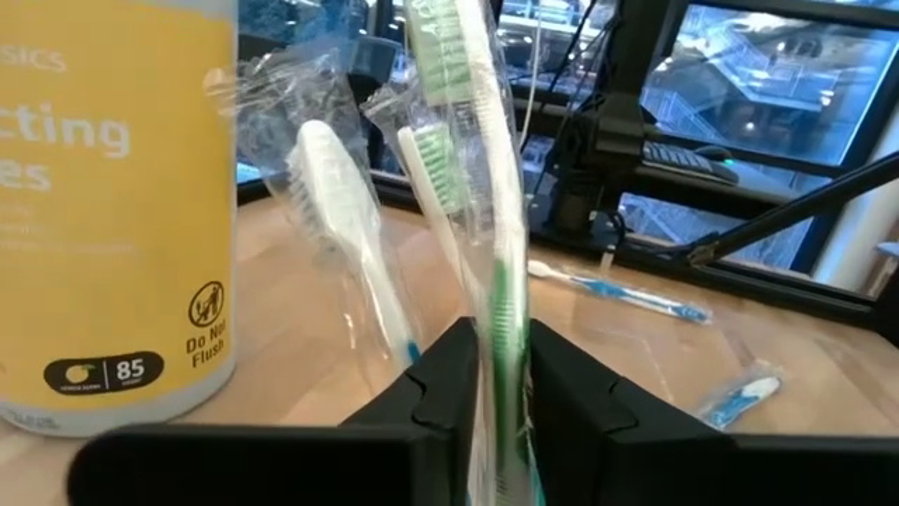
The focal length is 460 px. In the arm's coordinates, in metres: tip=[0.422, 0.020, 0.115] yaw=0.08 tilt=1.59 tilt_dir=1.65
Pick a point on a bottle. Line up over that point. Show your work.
Bottle: at (117, 142)
Spot straight below the gripper: (495, 336)
Gap right in the image ≈ -0.138 m
Gap up in the image ≈ 0.072 m
Image right, in the arm's axes = (cos(yaw), sin(yaw)) = (cos(0.08), sin(0.08)) = (0.997, 0.080)
Image up, in the arm's axes = (-sin(yaw), cos(yaw)) = (-0.080, 0.997)
Move = gap right · image right + gap up · image up = -0.138 · (0.997, 0.080) + 0.072 · (-0.080, 0.997) = (-0.143, 0.061) m
Goal = tip + move = (0.422, 0.020) + (-0.143, 0.061) = (0.279, 0.081) m
Length of the move = √((-0.143)² + 0.061²) = 0.155 m
Lined up already (within 0.02 m)? 0.155 ≥ 0.02, so no
